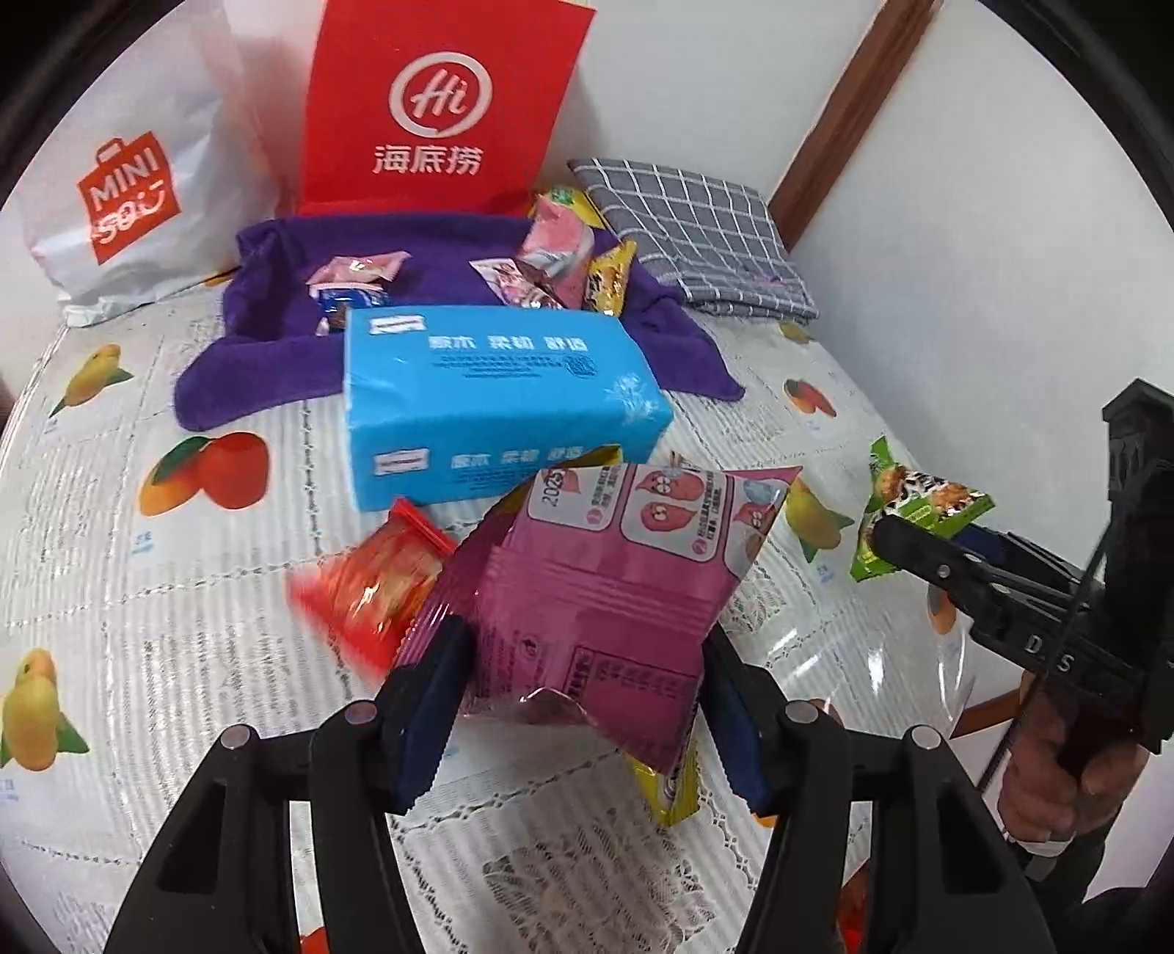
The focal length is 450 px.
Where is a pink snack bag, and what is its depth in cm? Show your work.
Location: (613, 574)
Edge pixels: (509, 531), (716, 618)
Apparent span = sqrt((716 - 509)**2 + (618 - 531)**2) = 225 px
Actual span ~ 4.9 cm
Depth = focal length * actual span / apparent span = 450 * 4.9 / 225 = 9.8 cm
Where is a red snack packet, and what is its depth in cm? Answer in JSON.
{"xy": [365, 597], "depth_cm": 15.2}
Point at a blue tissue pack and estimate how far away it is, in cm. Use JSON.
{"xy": [462, 398], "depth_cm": 17.5}
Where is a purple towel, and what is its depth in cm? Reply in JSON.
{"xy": [271, 359], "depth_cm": 19.0}
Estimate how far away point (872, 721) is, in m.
0.21
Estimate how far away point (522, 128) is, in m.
0.29
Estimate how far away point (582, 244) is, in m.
0.29
